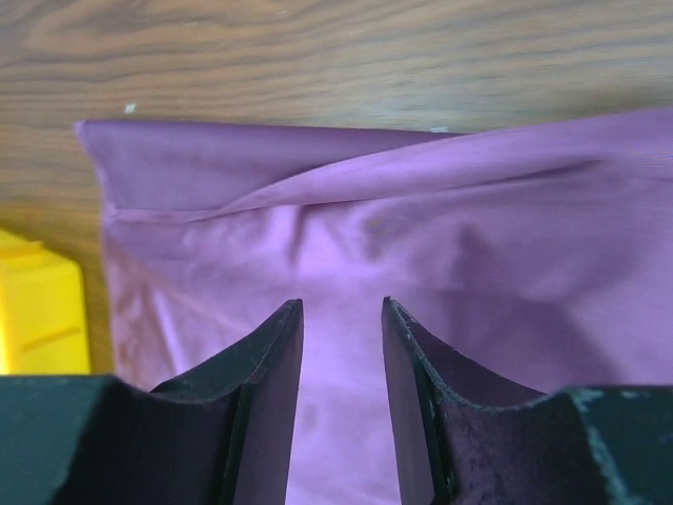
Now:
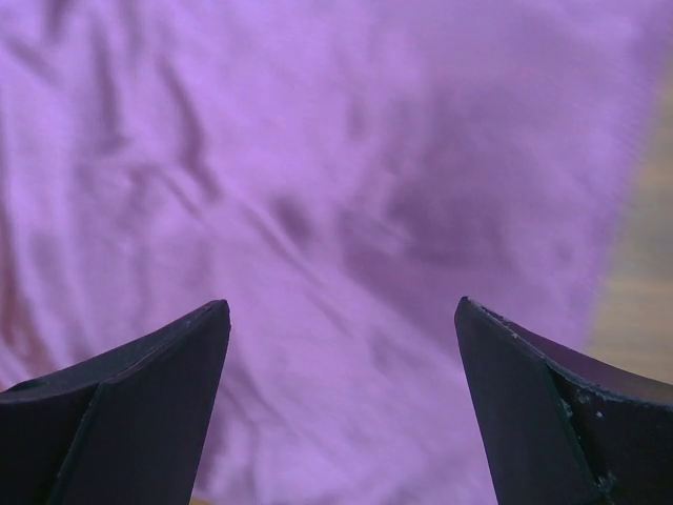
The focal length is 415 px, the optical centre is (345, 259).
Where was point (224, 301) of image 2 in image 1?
on the gripper
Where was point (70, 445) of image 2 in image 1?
on the gripper
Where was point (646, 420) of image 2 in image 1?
on the gripper
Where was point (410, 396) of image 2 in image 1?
out of view
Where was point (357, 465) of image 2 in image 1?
out of view
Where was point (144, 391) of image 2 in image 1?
on the gripper
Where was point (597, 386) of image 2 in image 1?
on the gripper
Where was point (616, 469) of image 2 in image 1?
on the gripper
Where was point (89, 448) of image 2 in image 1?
on the gripper
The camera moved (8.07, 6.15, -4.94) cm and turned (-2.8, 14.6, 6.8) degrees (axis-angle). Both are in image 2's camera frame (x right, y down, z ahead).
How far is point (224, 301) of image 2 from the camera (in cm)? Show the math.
Same point in image 1: it moves with the camera, so can't triangulate
Estimated depth ≈ 14.5 cm
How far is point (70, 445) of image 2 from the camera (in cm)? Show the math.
Same point in image 1: it moves with the camera, so can't triangulate
Estimated depth ≈ 6.4 cm
